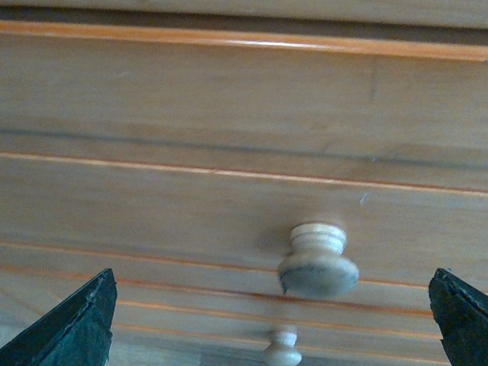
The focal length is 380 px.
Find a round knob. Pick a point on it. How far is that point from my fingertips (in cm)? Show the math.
Where the fingertips would meet: at (264, 278), depth ~ 10.0 cm
Round knob: at (282, 355), depth ~ 25.0 cm
Forward = object depth - fingertip depth = 25.0 - 10.0 = 15.0 cm
Right of the fingertips ~ 2.4 cm
Down from the fingertips ~ 8.5 cm
Distance = sqrt(forward**2 + right**2 + down**2) = sqrt(15.0**2 + 2.4**2 + 8.5**2) = 17.4 cm
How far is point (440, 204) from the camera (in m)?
0.103
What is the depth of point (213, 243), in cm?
13.9
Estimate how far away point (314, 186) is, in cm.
10.3
